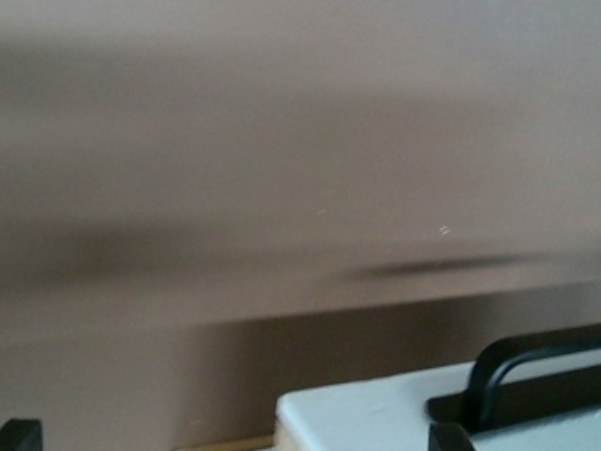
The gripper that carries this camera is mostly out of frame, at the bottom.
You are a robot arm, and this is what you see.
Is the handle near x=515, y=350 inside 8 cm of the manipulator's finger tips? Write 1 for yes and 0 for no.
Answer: 0
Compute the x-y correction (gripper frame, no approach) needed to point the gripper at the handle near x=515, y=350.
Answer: right 11.6 cm and down 2.1 cm
